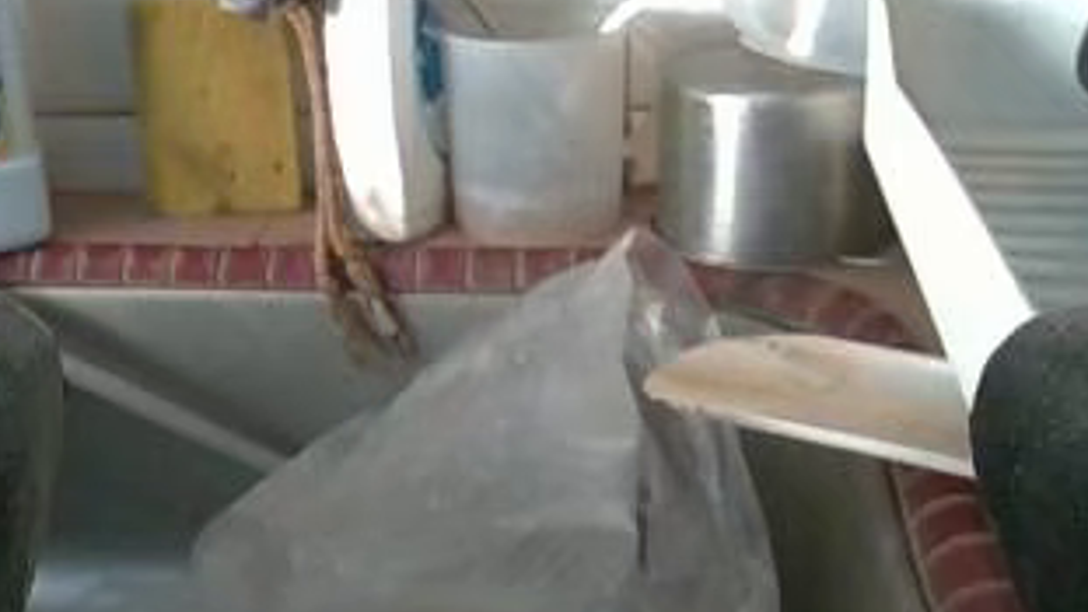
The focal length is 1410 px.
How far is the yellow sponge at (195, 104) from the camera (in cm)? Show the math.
Physical size ≈ 6.2 cm
Edges: (142, 110), (291, 96)
Apparent size = √((291 - 142)² + (110 - 96)²) = 150 px
Depth = focal length × physical size / apparent size = 1410 × 6.2 / 150 = 58.3 cm
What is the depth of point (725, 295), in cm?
49.1
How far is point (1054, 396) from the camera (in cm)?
9.1
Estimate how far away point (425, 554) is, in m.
0.428
